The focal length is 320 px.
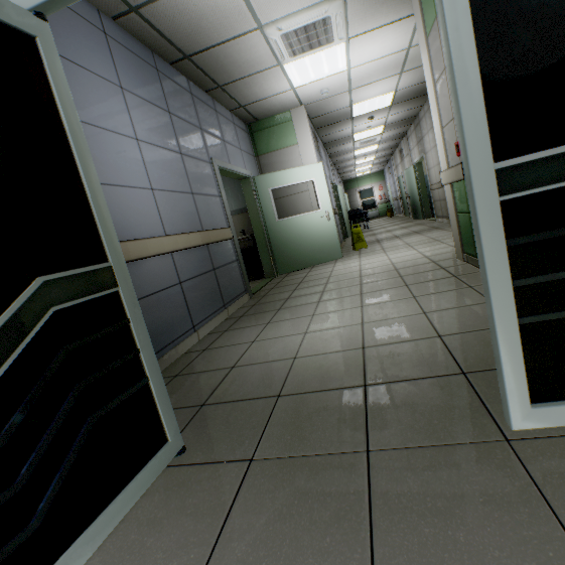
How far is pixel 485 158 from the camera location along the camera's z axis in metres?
1.02

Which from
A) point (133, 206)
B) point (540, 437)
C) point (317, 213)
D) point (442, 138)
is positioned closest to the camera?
point (540, 437)

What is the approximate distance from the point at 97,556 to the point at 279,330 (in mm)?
2089

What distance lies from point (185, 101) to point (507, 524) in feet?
16.5

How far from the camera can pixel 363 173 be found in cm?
2115

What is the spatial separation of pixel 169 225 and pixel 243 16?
246 cm

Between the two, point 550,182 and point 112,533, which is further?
point 112,533

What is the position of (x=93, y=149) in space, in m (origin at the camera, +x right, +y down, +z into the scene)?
(-1.51, -1.06, 2.60)

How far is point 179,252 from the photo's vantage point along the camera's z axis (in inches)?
138

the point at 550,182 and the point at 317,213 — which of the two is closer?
the point at 550,182

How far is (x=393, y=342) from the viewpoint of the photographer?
2184 millimetres

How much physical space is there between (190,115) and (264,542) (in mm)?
4724

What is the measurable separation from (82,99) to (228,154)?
9.99 ft

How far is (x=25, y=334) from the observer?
1079mm

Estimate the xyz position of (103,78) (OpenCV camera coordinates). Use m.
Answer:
(-1.59, -1.82, 2.87)

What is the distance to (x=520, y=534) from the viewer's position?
850mm

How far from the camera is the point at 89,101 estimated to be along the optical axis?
8.71 feet

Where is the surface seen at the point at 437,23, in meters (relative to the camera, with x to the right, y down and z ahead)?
(1.56, -2.60, 3.10)

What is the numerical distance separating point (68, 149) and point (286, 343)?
6.39ft

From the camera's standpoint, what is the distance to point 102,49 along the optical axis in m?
2.93

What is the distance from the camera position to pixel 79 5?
9.03 feet

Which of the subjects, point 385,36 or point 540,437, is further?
point 385,36

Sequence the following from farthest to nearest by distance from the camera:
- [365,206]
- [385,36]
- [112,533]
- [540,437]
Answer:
[365,206], [385,36], [112,533], [540,437]
